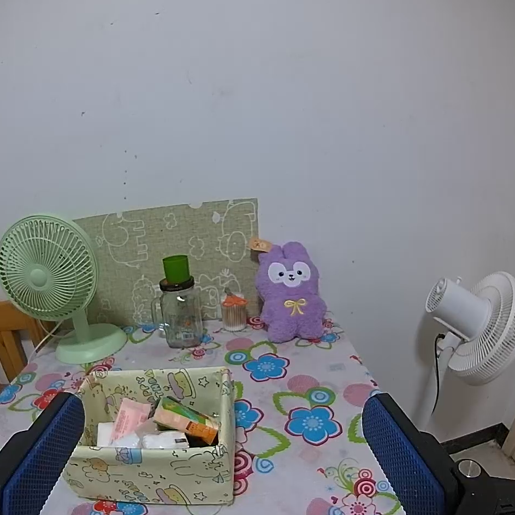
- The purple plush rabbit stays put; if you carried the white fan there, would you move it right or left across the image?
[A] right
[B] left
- B
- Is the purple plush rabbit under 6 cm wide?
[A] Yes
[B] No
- B
